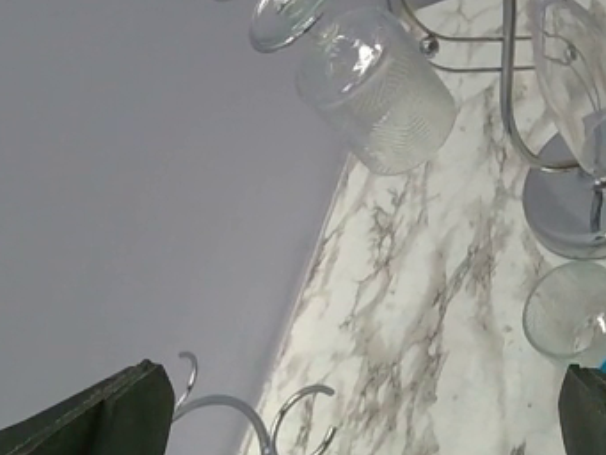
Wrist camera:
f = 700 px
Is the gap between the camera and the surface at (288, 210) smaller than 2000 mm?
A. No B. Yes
B
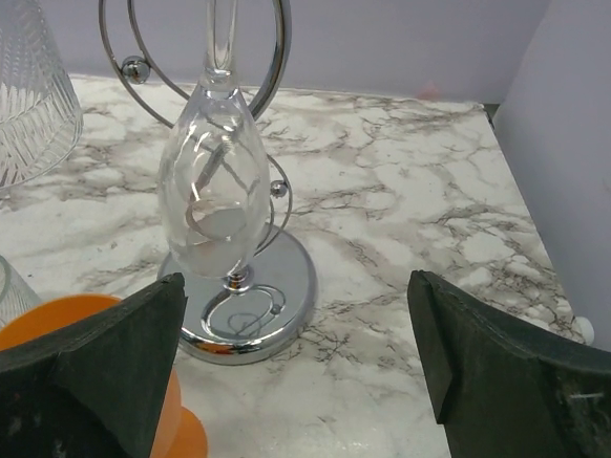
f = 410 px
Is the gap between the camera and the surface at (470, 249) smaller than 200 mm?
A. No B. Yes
A
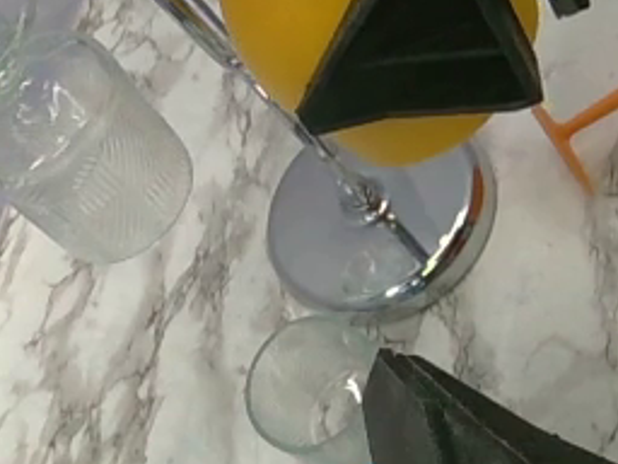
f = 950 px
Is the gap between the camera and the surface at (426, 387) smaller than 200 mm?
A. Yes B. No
A
